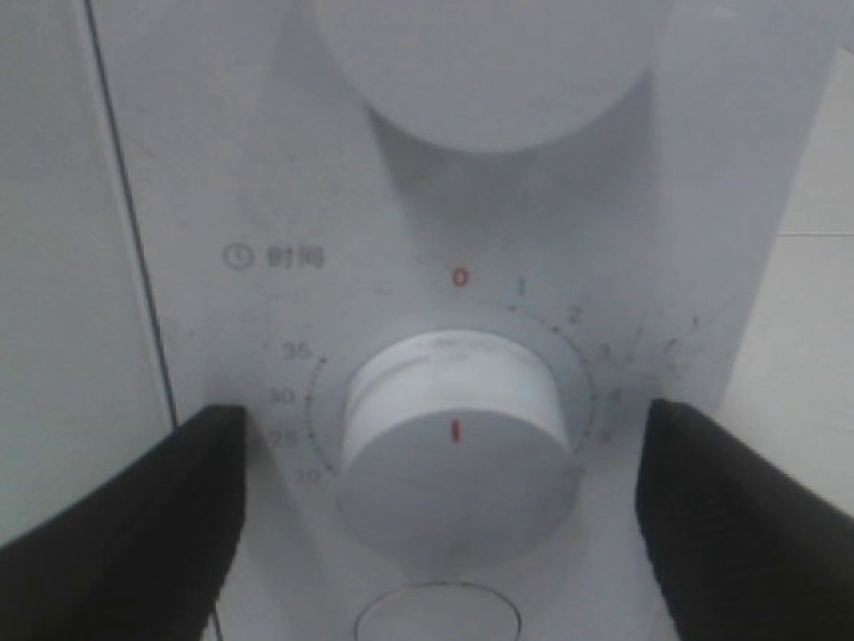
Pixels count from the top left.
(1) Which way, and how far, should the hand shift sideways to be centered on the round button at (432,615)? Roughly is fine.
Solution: 2 millimetres left
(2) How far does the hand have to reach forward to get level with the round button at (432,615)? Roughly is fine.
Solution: 17 millimetres
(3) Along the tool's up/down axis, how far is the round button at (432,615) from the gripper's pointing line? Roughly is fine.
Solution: 51 millimetres down
